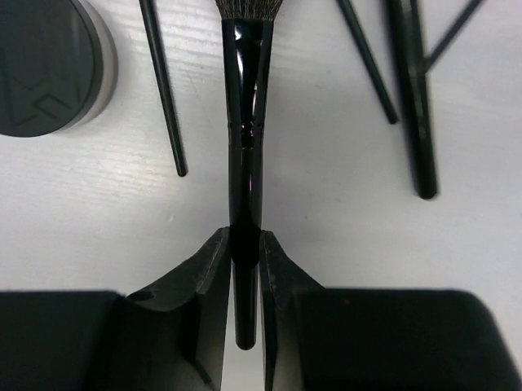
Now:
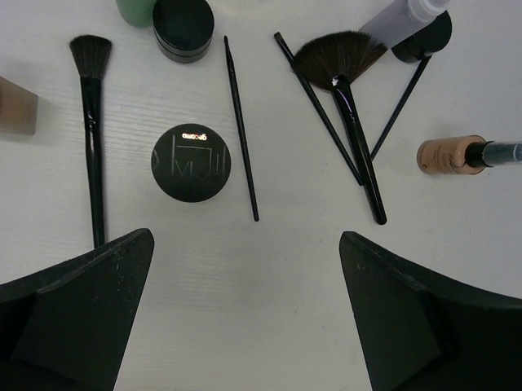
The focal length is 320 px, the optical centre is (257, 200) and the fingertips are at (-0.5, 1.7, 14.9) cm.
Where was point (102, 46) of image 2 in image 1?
out of view
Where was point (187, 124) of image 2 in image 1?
out of view
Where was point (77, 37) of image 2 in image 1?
out of view
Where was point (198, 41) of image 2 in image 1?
out of view
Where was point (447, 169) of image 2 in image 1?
out of view
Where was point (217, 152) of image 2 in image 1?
[56, 29]
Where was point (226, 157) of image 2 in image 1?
[82, 41]
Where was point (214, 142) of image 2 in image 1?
[45, 4]
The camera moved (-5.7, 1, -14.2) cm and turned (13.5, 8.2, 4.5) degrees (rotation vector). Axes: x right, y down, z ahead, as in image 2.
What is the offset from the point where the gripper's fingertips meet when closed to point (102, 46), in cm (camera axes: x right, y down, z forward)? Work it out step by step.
Match in image 1: out of view, so can't triangulate
Depth by eye ≈ 24.0 cm
Right of the camera ≈ -11.8 cm
Down from the camera ≈ -11.8 cm
From the fingertips = (right, down, depth) - fingertips = (-11.8, -11.8, 24.0) - (-0.5, 1.7, 14.9) = (-11.3, -13.5, 9.1) cm
Would the fingertips close on that exact spot? no
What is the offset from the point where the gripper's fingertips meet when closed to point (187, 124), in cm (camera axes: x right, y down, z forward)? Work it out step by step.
Match in image 1: out of view, so can't triangulate
Depth by eye ≈ 24.3 cm
Right of the camera = (x - centre x) * depth / focal length = (187 - 257) * 24.3 / 320 = -5.3 cm
Down from the camera = (y - centre y) * depth / focal length = (124 - 200) * 24.3 / 320 = -5.8 cm
From the fingertips = (right, down, depth) - fingertips = (-5.3, -5.8, 24.3) - (-0.5, 1.7, 14.9) = (-4.8, -7.5, 9.4) cm
Would the fingertips close on that exact spot? no
